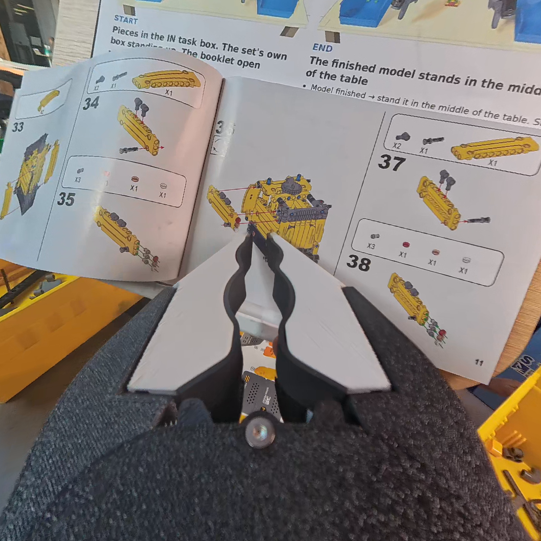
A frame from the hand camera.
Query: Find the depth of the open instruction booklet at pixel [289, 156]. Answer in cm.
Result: 15.1 cm
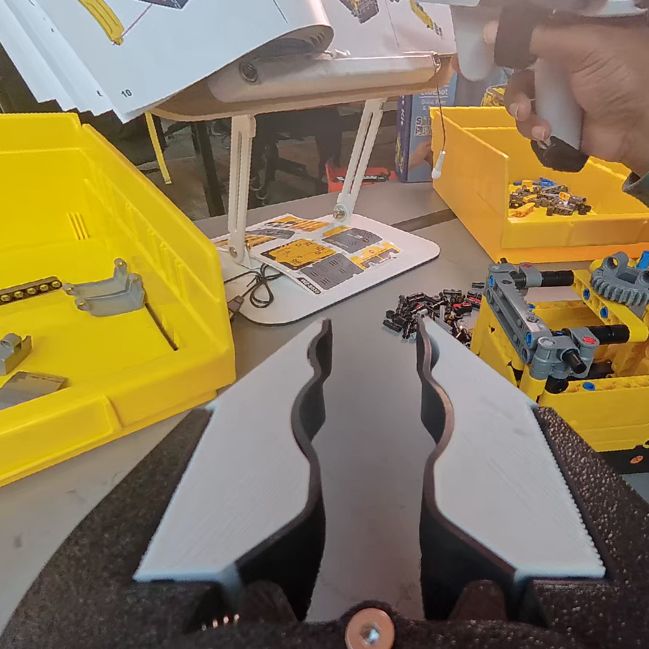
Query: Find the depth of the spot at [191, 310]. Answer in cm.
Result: 27.0 cm
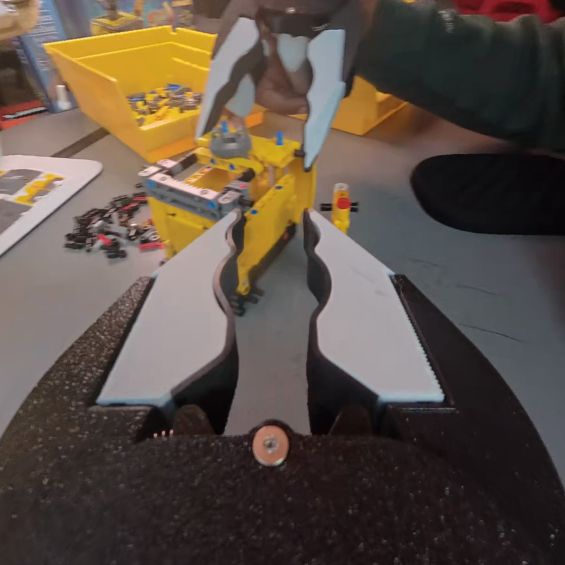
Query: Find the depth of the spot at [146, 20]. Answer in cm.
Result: 51.8 cm
